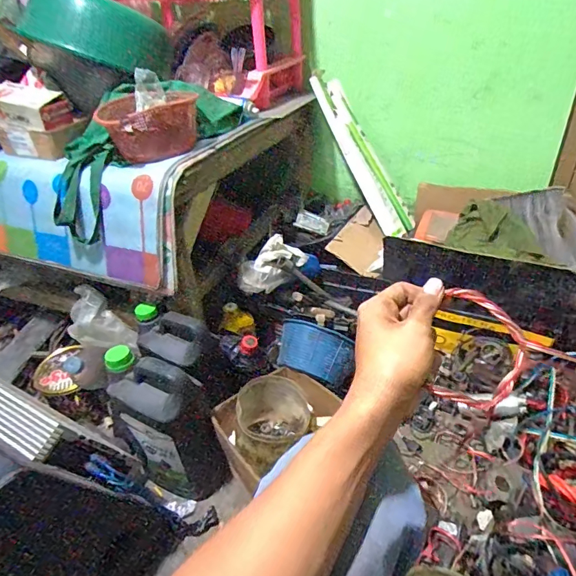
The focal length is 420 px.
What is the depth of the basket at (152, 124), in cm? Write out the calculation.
Edges: (92, 118), (196, 118)
Physical span ≈ 22.3 cm
Span in the image = 196 − 92 = 104 px
Distance = focal length × physical span / span in the image = 420 × 22.3 / 104 = 90.1 cm
